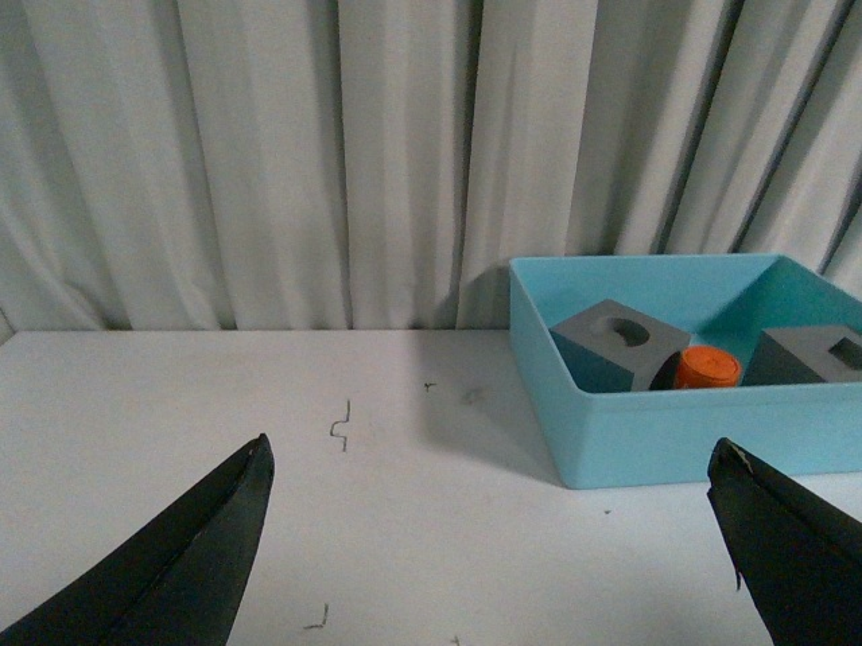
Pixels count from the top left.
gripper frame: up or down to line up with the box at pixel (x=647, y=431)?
Down.
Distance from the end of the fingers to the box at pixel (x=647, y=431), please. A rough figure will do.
About 329 mm.
